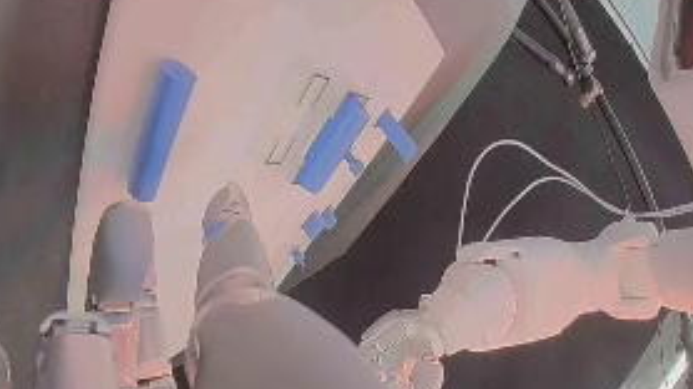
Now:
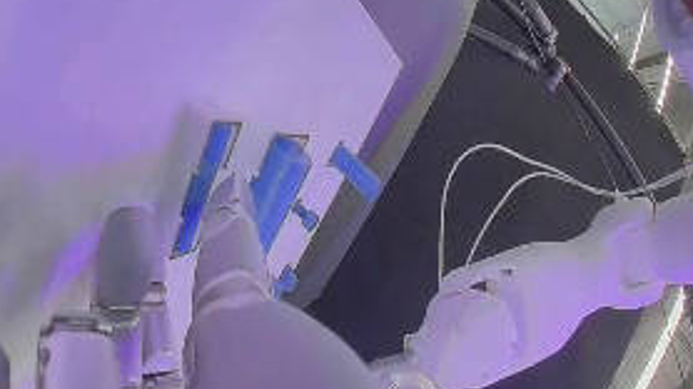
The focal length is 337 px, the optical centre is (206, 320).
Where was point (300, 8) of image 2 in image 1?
[375, 4]
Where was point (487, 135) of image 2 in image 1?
[516, 134]
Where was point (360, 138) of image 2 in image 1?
[403, 109]
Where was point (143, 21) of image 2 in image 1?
out of view
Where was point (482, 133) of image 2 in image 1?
[512, 130]
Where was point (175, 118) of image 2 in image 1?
[290, 64]
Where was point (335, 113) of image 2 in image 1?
[386, 83]
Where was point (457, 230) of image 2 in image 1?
[478, 211]
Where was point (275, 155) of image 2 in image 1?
[344, 108]
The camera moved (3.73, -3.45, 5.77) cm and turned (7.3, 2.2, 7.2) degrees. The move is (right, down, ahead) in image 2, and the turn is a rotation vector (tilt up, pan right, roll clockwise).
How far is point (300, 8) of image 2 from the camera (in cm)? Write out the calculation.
In image 1: (375, 4)
Lens distortion: too large to triangulate
Estimated depth ≈ 12.7 cm
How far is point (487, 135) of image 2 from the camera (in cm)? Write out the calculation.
In image 1: (516, 134)
Lens distortion: too large to triangulate
Estimated depth ≈ 51.0 cm
